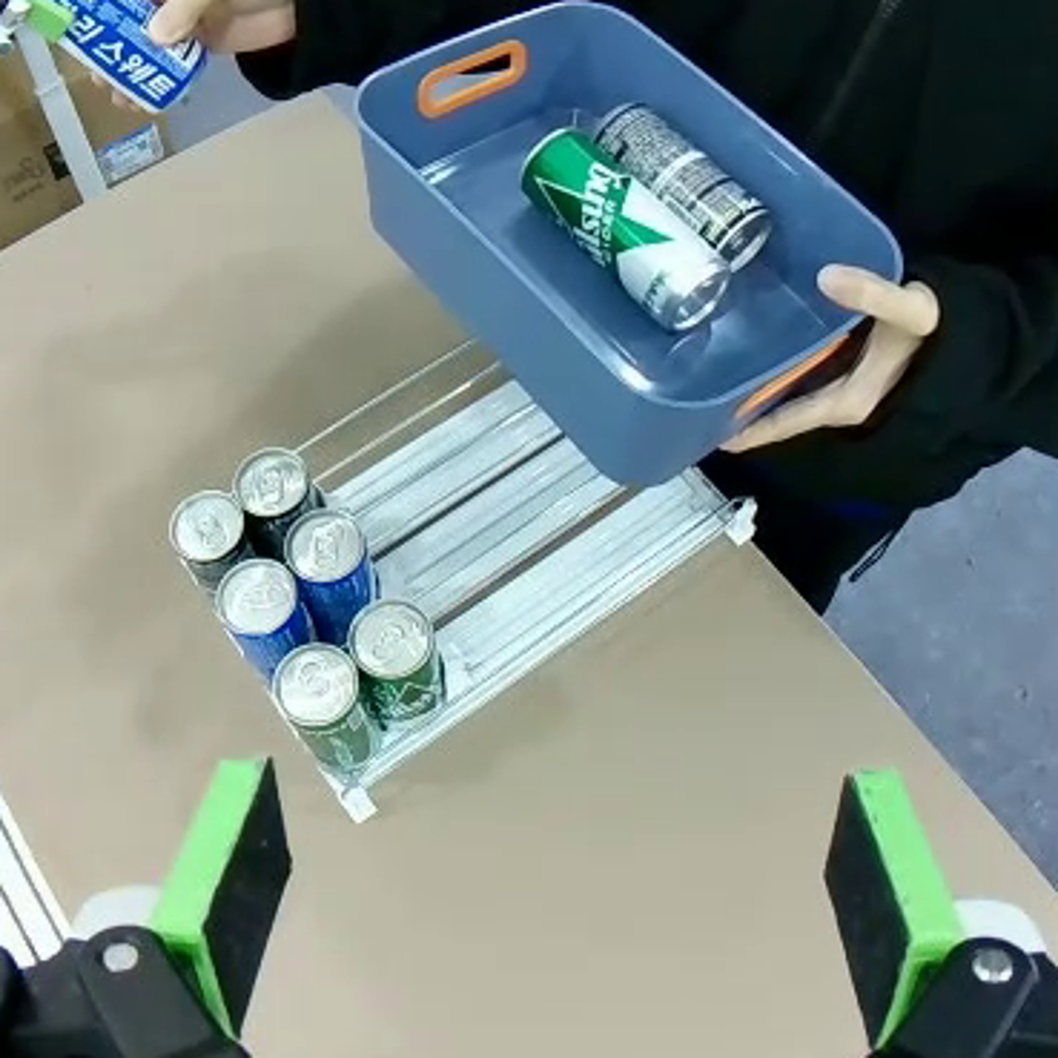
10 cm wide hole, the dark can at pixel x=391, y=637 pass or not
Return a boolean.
true
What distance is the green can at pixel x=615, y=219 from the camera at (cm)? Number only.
56.4
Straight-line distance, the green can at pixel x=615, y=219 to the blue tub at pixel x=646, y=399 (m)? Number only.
0.137
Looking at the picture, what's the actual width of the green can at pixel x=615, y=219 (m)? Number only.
0.049
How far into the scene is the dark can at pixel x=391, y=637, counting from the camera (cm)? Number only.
61.9
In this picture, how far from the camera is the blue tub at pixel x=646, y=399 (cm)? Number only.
48.5
